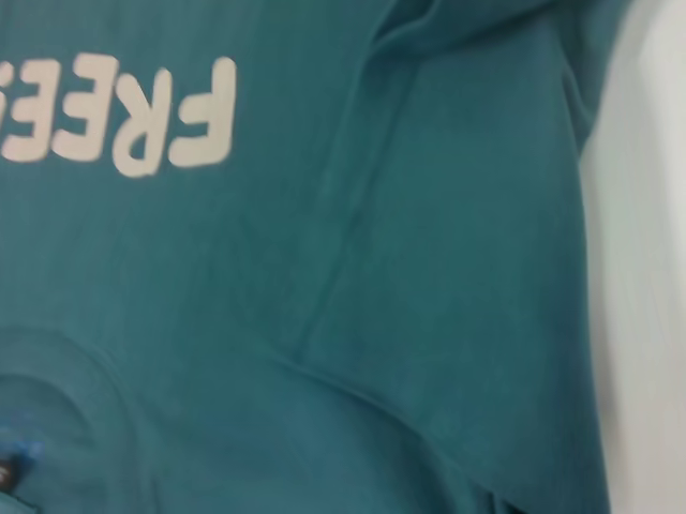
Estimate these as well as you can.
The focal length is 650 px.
[request] i need the depth for the point at 585,100
[reply] 21.6 cm or so.
[request] need distance the point at 573,78 to the point at 650,177
[reply] They're about 4.2 cm apart.
[request] i need the depth for the point at 650,177
[reply] Maybe 20.5 cm.
[request] What's the as-the-crow-flies distance from the point at 585,100 to the point at 661,202?
[reply] The distance is about 4.2 cm.
[request] What's the distance to the point at 661,202 from the camera position?
[reply] Its depth is about 20.3 cm.
[request] Compute the depth of the point at 664,155 in camera coordinates.
[reply] Around 20.4 cm.
